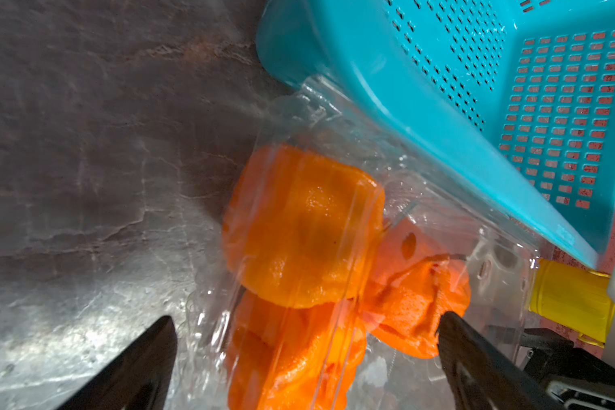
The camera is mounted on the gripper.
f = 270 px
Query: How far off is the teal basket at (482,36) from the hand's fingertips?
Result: 30.9 cm.
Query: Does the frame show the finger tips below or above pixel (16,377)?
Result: Above.
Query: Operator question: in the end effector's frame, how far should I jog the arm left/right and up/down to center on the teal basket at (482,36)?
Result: Right: 17.7 cm, up: 7.8 cm.
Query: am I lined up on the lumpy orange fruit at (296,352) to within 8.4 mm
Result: Nope.
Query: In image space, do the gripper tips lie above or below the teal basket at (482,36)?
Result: Below.
